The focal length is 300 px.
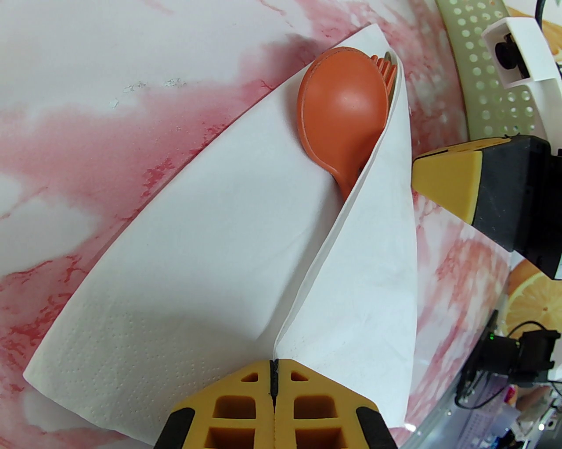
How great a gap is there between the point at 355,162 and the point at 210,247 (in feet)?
0.194

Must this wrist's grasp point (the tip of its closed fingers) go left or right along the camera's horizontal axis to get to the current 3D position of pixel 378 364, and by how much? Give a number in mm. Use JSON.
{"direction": "right", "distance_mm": 57}

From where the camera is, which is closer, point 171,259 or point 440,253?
point 171,259

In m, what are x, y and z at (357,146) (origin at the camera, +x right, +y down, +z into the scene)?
(0.030, -0.028, 0.100)

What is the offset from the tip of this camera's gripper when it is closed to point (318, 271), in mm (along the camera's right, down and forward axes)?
(21, -30, 11)

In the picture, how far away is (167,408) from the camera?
0.071 metres

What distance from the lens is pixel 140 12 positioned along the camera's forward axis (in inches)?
2.37

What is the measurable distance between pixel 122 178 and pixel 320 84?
64 mm

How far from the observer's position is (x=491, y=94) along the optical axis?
0.186 m

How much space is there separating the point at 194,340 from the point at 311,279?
4.5 cm

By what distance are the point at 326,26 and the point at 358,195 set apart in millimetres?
75

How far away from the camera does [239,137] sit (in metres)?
0.083

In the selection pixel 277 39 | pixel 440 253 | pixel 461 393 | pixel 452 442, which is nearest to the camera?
pixel 277 39

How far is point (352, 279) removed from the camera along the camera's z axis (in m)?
0.111

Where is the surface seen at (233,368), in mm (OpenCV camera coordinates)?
(-13, 45, 85)

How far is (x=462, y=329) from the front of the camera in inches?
9.78

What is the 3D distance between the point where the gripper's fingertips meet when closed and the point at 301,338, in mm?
18

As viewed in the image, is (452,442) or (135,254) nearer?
(135,254)

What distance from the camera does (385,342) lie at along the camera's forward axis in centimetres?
12.9

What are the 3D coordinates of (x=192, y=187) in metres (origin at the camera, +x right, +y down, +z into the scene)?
(-0.021, -0.010, 0.076)

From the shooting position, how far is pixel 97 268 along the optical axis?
0.204ft

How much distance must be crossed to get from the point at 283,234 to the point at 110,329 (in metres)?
0.059

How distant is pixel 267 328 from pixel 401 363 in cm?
9.8

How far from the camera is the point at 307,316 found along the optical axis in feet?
0.329

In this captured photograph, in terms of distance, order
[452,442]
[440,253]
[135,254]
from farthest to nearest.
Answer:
[452,442] → [440,253] → [135,254]

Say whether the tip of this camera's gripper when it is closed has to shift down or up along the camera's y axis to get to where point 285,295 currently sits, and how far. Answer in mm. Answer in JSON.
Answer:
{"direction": "up", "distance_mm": 23}
